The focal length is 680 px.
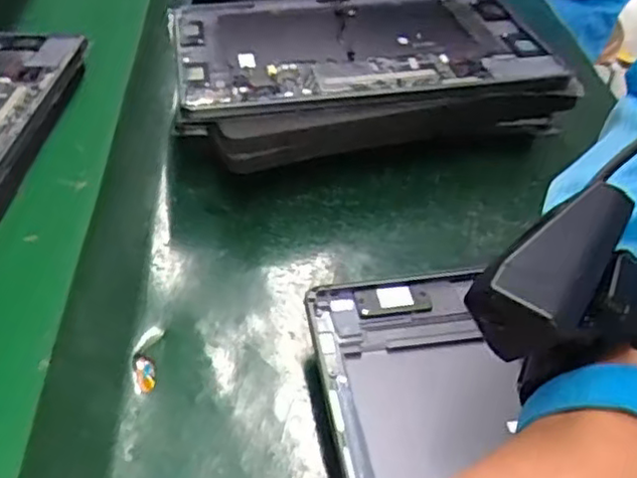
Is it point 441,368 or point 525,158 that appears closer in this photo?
point 441,368

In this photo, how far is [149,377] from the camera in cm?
33.7

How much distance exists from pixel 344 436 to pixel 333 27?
0.346m

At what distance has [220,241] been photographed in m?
0.419

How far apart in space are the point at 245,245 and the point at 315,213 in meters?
0.053

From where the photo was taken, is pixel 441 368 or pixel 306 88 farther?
pixel 306 88

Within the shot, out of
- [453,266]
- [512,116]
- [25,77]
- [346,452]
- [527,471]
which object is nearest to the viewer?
[527,471]

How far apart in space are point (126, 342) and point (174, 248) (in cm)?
7.7

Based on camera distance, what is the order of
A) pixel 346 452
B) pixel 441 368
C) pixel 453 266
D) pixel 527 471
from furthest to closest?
pixel 453 266
pixel 441 368
pixel 346 452
pixel 527 471

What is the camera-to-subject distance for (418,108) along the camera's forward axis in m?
0.442

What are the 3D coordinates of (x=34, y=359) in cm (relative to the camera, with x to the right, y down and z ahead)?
(-15.3, 6.5, 35.8)

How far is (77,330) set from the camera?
36.2 centimetres

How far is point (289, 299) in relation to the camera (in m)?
0.383

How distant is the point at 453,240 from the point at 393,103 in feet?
0.309

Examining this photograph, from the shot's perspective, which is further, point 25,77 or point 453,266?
point 25,77

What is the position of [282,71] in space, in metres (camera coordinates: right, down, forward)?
(-0.025, -0.112, 0.461)

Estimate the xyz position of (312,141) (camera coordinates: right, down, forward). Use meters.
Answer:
(-0.004, -0.061, 0.431)

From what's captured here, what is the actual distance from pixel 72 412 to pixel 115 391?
0.072 feet

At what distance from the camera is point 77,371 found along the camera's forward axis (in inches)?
13.46

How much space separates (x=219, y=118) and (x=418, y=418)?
0.724 feet

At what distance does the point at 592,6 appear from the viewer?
3.390 ft

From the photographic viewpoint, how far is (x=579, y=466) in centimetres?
20.5

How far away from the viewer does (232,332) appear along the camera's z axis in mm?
363
